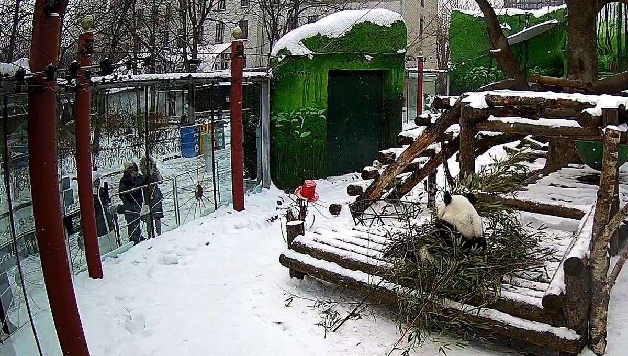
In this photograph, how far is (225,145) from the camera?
8578 mm

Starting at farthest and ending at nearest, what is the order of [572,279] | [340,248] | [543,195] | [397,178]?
1. [397,178]
2. [543,195]
3. [340,248]
4. [572,279]

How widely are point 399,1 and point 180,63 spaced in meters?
18.9

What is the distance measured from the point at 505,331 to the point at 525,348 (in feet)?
1.51

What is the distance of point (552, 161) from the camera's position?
331 inches

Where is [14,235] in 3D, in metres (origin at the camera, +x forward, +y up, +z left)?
(3.46, -0.34, 1.79)

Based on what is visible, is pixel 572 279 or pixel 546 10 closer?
pixel 572 279

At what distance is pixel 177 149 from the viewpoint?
7633 mm

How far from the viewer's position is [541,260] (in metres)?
4.84

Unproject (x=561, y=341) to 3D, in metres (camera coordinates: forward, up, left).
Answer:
(3.96, -1.12, -1.69)

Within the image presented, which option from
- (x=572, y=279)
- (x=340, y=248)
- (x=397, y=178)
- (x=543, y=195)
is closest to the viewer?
(x=572, y=279)

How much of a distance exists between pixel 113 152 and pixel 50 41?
3.59 meters

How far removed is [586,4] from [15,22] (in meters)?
7.66

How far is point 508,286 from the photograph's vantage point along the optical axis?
4461 mm

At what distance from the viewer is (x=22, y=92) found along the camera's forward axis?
127 inches

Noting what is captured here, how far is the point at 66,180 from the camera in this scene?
5.73 metres

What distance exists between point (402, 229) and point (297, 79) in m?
4.75

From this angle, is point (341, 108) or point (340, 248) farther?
point (341, 108)

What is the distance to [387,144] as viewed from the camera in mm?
11922

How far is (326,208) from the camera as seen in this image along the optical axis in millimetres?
9000

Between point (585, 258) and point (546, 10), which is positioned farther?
point (546, 10)

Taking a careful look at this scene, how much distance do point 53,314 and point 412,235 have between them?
2.78 metres

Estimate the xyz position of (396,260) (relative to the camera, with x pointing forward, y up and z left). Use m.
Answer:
(4.71, -0.67, -0.67)
